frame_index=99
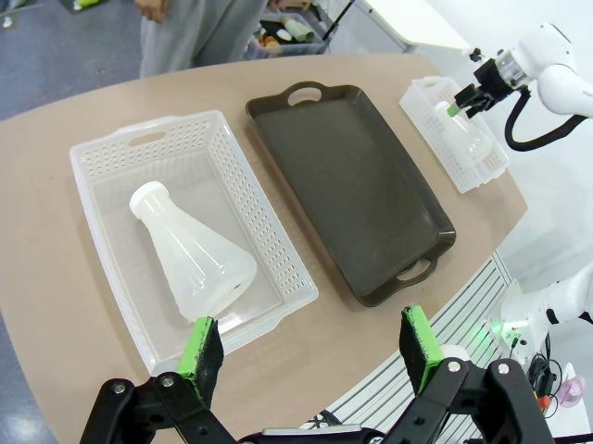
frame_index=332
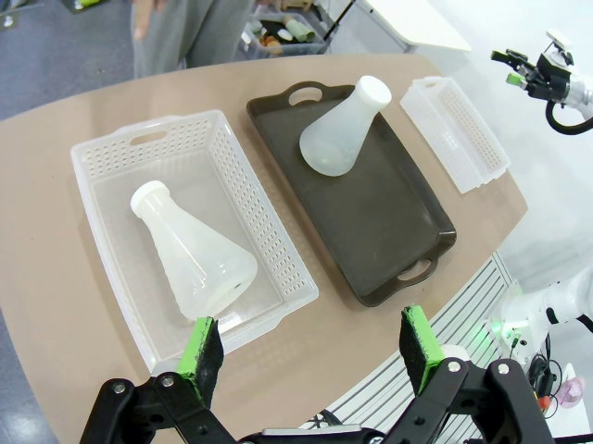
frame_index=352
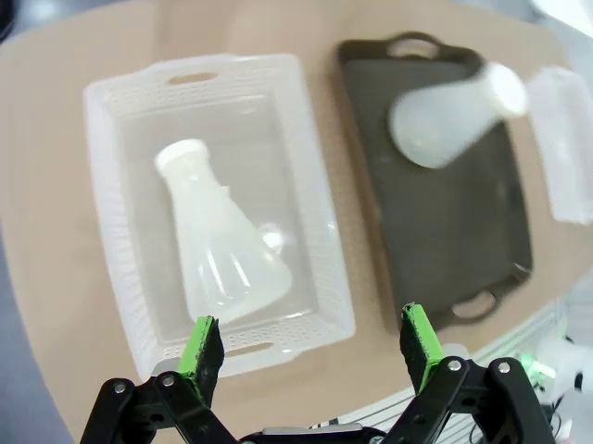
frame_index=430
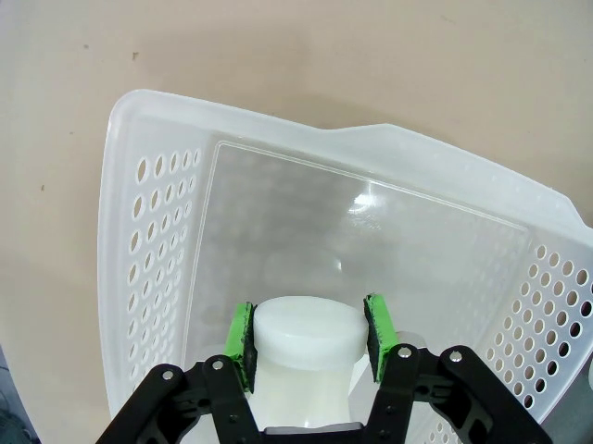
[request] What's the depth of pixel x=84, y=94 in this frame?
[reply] 14.2 cm
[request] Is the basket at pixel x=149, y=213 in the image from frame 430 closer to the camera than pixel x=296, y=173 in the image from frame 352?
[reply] Yes
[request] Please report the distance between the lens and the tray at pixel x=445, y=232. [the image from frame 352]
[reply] 43.5 cm
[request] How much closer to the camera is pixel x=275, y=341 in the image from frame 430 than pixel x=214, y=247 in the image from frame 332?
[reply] 23.2 cm
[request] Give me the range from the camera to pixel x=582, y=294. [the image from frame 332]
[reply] 60.0 cm
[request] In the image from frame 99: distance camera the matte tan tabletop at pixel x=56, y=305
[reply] 32.8 cm
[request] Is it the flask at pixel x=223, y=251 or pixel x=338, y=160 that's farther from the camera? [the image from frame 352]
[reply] Pixel x=338, y=160
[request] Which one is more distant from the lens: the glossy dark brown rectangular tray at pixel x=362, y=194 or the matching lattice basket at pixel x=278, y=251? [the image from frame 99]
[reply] The glossy dark brown rectangular tray
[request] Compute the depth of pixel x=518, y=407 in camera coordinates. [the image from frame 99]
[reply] 7.0 cm
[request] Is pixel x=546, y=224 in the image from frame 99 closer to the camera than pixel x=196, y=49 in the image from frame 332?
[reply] No
